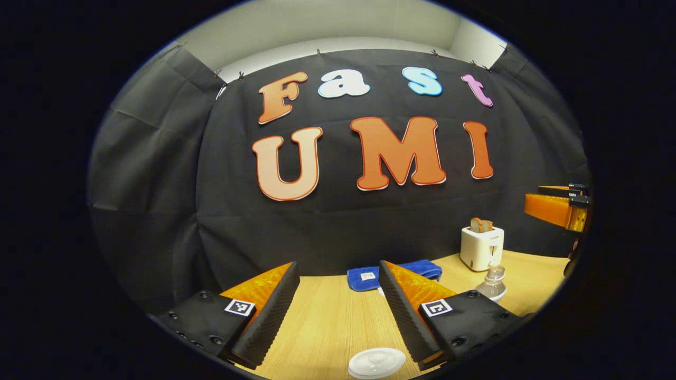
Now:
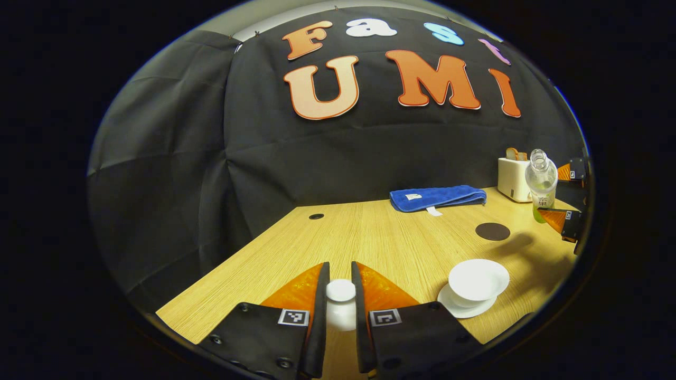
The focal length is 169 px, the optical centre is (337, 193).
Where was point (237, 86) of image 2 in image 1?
[212, 149]
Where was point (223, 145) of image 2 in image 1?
[195, 209]
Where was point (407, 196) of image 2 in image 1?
[362, 276]
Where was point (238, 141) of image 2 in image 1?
[209, 207]
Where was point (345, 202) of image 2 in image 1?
[305, 276]
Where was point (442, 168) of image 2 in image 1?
[401, 245]
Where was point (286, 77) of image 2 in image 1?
[254, 146]
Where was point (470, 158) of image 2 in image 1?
[431, 232]
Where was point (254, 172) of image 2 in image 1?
[223, 239]
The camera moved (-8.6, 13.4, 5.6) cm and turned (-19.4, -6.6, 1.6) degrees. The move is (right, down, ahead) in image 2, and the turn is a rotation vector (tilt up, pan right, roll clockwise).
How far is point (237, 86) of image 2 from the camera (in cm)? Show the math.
Same point in image 1: (212, 149)
Lens distortion: too large to triangulate
Estimated depth ≈ 55.6 cm
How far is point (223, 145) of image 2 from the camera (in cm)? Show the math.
Same point in image 1: (195, 209)
Lens distortion: too large to triangulate
Estimated depth ≈ 61.4 cm
